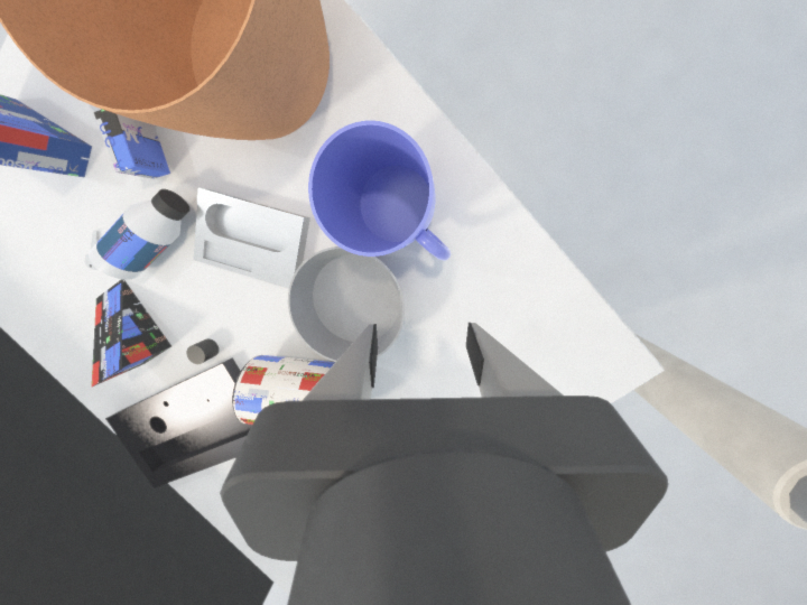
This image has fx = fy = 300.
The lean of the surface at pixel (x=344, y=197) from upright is 2 degrees.
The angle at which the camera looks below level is 74 degrees.
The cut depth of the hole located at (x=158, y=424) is 0.5in.
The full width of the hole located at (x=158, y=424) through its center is 1.0in.
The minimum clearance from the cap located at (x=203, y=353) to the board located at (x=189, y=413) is 0.4in.
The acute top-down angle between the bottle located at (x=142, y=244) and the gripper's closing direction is 36 degrees.
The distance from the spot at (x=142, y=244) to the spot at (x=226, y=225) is 3.2in.
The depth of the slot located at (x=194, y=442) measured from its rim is 0.6in.
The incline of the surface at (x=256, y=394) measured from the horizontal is 23 degrees.
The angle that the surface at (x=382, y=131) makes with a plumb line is 1 degree.
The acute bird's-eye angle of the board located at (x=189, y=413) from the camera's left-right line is 26 degrees.
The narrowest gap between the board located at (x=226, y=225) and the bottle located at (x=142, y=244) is 0.3in.
